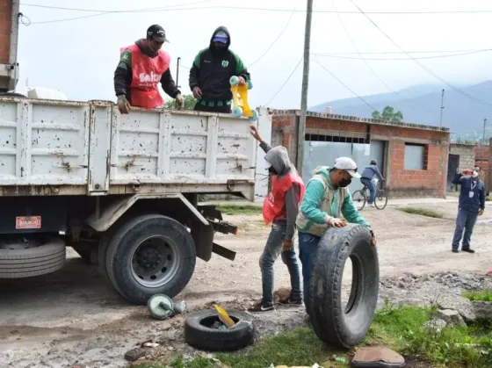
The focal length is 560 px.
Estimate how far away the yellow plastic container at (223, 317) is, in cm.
499.2
